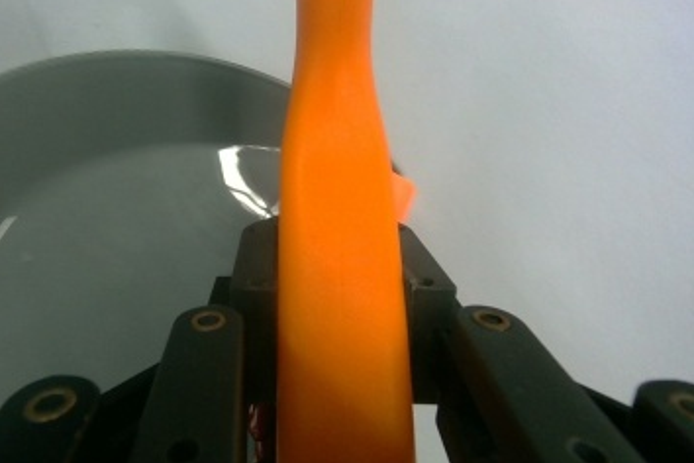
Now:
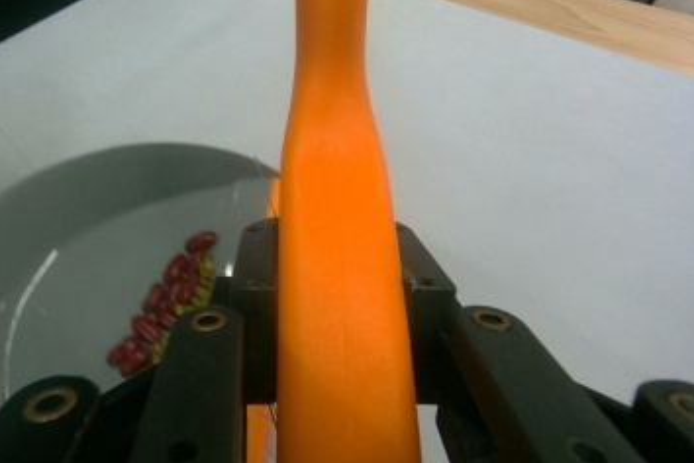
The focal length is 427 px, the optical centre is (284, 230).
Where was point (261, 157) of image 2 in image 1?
hidden
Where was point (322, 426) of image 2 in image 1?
moved
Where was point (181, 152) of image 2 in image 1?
[247, 85]
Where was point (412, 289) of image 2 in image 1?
on the gripper
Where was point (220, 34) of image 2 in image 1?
out of view
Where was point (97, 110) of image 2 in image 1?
out of view
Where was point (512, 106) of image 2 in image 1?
out of view
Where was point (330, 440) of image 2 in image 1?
moved
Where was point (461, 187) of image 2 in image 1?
[624, 257]
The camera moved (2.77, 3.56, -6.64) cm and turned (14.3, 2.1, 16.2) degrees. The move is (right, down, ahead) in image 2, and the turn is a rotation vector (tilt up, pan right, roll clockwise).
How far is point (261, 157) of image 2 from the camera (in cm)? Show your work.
Same point in image 1: hidden, so can't triangulate
Estimated depth: about 24.8 cm
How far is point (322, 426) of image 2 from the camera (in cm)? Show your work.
Same point in image 1: it moved, so can't triangulate
Estimated depth: about 6.7 cm
